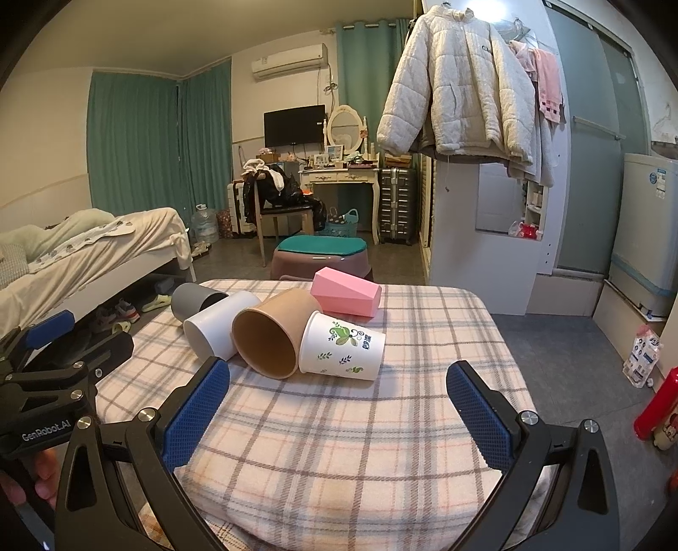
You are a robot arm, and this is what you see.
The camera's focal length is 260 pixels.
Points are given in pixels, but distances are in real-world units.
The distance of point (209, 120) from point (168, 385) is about 145 in.
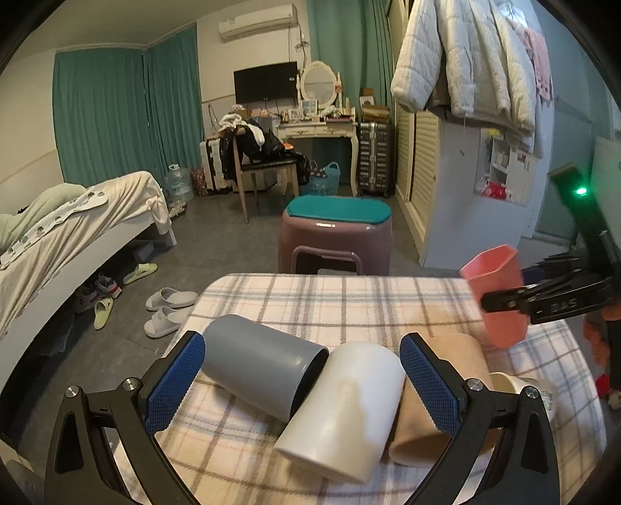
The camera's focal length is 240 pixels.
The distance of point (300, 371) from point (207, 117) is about 126 in.
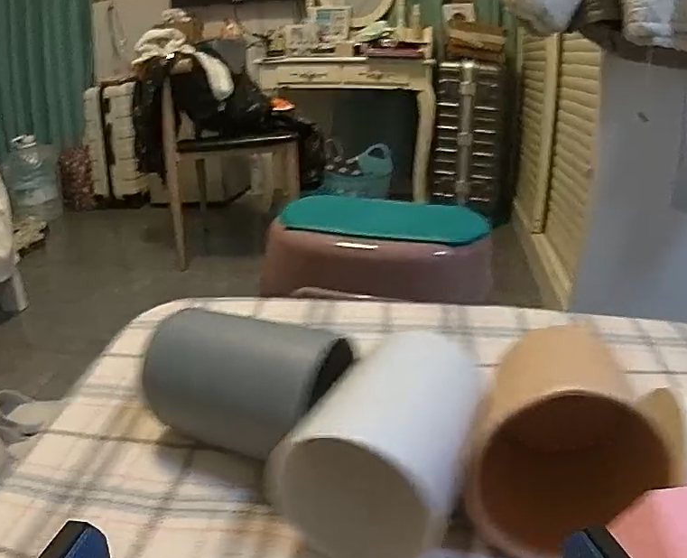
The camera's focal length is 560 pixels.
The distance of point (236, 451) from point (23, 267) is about 84 in.
